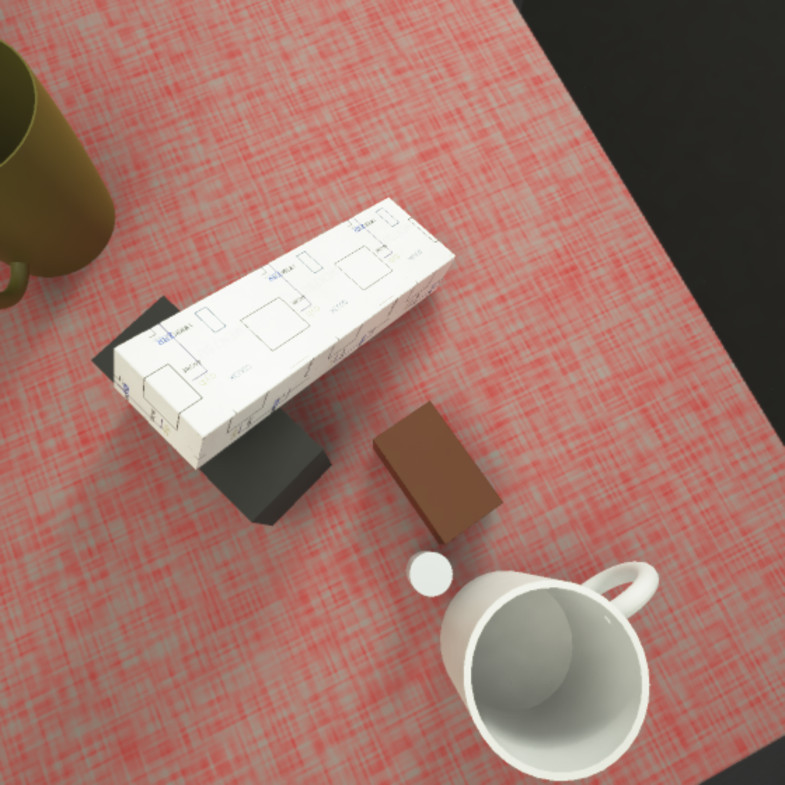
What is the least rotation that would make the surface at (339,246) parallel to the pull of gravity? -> approx. 62 deg
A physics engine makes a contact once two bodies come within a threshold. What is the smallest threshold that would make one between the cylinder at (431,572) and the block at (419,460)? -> approx. 0.6 cm
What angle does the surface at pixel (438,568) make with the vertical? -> approx. 90 deg
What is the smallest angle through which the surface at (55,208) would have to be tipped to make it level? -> approx. 87 deg
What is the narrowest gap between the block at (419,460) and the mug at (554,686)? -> approx. 2.8 cm
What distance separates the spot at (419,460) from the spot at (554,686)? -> approx. 15.0 cm
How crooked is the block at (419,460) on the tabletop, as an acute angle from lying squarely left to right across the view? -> approx. 55 deg
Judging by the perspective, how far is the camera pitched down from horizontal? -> approx. 77 deg
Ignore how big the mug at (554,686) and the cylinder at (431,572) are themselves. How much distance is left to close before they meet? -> approx. 1.2 cm
